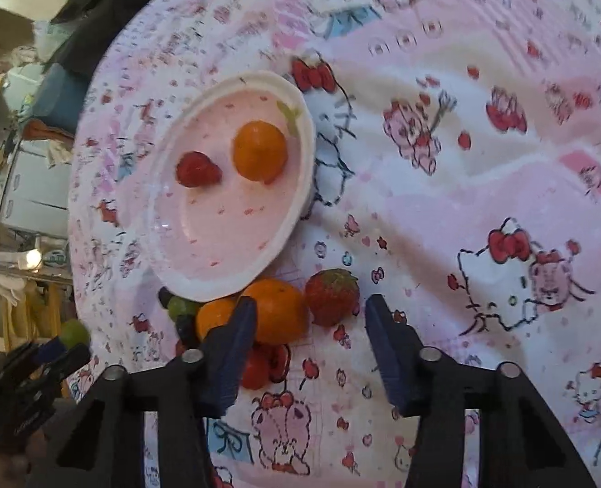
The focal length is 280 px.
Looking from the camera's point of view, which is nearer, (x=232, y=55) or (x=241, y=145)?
(x=241, y=145)

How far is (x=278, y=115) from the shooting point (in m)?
0.208

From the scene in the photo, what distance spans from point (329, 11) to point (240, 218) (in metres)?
0.205

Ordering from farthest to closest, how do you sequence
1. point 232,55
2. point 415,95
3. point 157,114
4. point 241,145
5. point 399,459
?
point 157,114 > point 232,55 > point 241,145 > point 415,95 > point 399,459

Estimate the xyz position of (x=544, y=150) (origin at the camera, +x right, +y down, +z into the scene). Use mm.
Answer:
(138, -51, 106)

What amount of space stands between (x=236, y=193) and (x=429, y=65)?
0.587 ft

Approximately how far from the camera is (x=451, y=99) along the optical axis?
133mm

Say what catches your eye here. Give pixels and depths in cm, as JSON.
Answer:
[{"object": "loose strawberry", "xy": [333, 296], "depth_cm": 14.7}, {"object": "plate", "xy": [214, 265], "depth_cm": 22.5}, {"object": "orange", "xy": [277, 311], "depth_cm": 15.9}]

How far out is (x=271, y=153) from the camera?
0.188 meters

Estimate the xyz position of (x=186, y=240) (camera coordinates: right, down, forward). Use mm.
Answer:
(-108, -3, 250)

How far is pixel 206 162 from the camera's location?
0.229 m

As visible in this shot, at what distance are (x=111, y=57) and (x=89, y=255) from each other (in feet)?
1.288

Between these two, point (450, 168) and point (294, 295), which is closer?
point (450, 168)

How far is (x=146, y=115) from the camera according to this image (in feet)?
1.026

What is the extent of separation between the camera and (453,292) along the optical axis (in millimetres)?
121

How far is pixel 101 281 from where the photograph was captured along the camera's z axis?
0.314m

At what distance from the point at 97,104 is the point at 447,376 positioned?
0.589 meters

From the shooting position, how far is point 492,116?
4.79 inches
